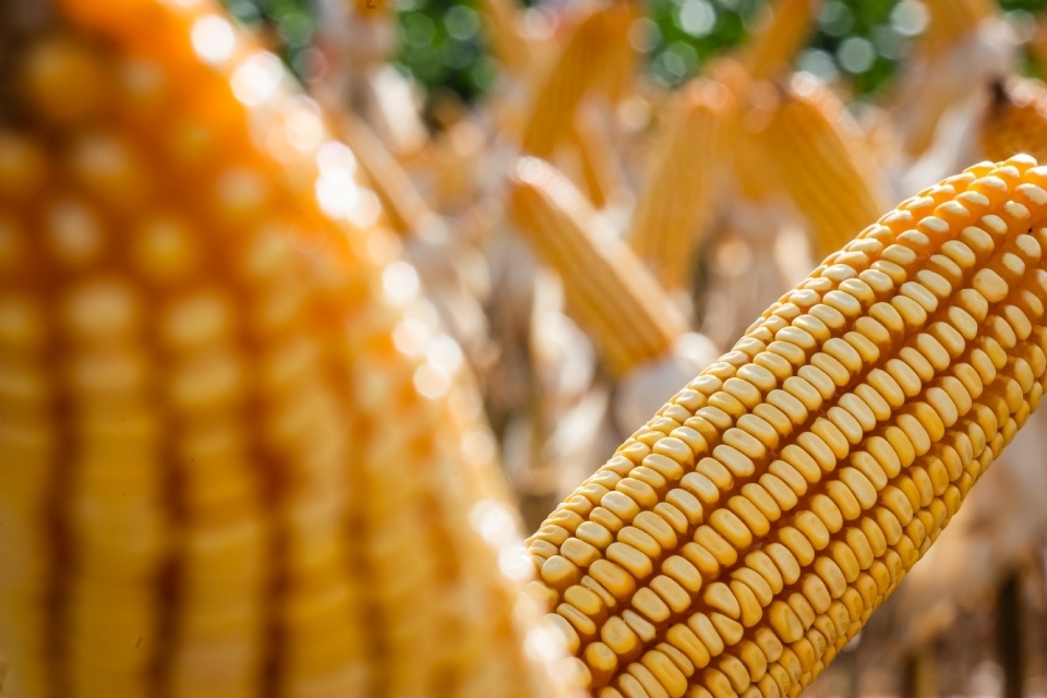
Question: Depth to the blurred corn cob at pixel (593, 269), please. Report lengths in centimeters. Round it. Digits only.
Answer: 99

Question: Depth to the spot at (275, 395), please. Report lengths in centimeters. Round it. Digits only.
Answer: 47

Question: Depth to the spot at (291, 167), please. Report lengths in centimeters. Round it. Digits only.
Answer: 47

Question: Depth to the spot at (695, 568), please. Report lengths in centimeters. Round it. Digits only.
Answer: 59

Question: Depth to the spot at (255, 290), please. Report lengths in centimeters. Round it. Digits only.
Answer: 47

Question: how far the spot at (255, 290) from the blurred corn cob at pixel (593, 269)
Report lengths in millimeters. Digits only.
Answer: 544

